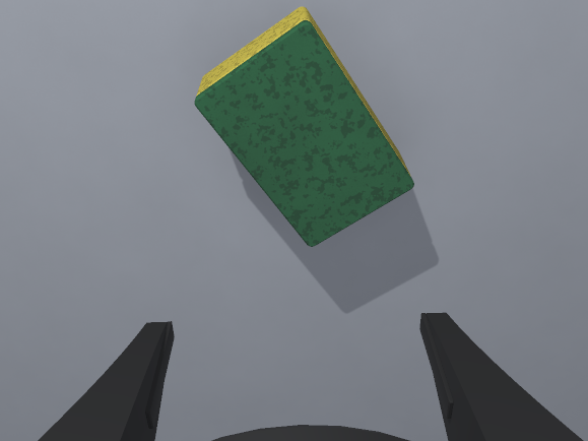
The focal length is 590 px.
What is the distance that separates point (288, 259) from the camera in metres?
0.379

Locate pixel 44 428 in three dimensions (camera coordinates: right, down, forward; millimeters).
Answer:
(-188, 157, 448)

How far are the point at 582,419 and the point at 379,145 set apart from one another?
314 millimetres

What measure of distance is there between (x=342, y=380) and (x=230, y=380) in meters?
0.082

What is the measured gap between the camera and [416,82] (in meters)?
0.324

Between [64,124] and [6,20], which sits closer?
[6,20]

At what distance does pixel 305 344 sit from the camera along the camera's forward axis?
41.6 centimetres

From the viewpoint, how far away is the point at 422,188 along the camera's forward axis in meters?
0.357

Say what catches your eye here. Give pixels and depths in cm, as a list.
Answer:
- sponge (304, 129): 29.2 cm

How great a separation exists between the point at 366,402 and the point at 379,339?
0.062 m

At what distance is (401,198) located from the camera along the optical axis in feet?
1.181

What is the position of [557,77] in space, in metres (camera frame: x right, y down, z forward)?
(0.145, -0.079, 0.325)

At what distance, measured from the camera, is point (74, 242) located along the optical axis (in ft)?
1.204

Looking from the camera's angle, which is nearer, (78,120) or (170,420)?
(78,120)

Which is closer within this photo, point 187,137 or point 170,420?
point 187,137

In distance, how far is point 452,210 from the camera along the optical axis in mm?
366

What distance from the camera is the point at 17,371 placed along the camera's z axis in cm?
41.9

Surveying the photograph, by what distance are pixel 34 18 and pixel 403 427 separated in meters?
0.378
